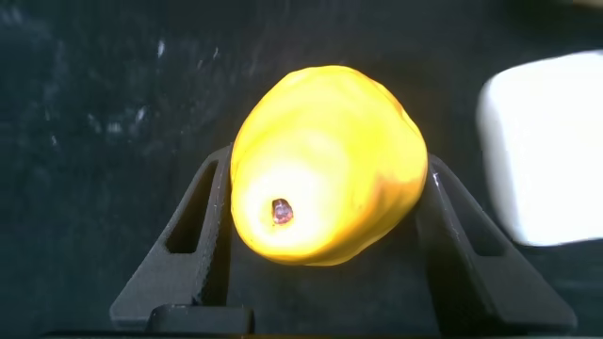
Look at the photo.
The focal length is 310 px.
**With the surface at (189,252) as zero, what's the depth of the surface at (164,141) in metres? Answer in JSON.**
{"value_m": 0.068}

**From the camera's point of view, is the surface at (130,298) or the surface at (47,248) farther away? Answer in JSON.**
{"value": "surface at (47,248)"}

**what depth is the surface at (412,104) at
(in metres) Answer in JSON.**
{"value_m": 0.157}

